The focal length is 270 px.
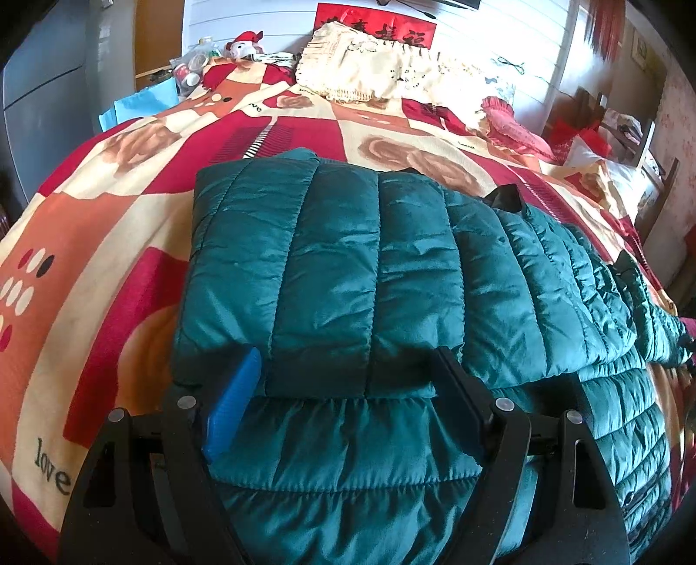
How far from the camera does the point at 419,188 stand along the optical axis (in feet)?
0.554

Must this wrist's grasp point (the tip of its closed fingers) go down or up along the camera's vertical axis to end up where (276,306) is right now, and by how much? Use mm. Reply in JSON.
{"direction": "up", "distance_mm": 25}

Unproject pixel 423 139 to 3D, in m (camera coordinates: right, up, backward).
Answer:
(0.161, 0.293, -0.469)

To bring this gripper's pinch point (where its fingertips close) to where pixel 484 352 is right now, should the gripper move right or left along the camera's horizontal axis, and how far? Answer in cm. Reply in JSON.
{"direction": "right", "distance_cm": 6.7}

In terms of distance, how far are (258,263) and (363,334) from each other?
0.196 ft

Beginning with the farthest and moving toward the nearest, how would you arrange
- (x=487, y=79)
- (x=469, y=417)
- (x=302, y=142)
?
1. (x=487, y=79)
2. (x=302, y=142)
3. (x=469, y=417)

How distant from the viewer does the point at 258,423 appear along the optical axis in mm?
98

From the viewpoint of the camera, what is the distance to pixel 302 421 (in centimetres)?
10.1

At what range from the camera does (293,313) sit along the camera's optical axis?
116mm

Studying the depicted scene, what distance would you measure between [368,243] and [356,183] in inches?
2.06

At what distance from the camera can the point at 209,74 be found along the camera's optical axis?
59.6cm

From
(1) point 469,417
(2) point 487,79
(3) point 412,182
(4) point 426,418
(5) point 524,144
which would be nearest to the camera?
(1) point 469,417

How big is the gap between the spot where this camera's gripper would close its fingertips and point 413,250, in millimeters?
63

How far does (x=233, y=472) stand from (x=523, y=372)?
5.55 inches

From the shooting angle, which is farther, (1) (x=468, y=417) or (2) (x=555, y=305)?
(2) (x=555, y=305)

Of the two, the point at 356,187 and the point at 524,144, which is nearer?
the point at 356,187

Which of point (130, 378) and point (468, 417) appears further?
point (130, 378)

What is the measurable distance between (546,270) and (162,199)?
35.9 cm

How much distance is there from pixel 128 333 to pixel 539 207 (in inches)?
22.70

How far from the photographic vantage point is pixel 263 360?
109 millimetres

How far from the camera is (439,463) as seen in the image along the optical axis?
0.305 ft

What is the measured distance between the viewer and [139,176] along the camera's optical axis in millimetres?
261

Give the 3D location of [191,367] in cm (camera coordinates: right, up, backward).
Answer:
(-7.0, -3.8, -10.4)

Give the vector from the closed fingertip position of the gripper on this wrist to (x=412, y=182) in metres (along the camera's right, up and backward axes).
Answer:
(0.047, 0.105, -0.041)

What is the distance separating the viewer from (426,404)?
0.367 feet

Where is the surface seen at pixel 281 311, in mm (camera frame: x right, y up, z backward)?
(-28, -12, -115)

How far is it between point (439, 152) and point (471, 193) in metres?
0.150
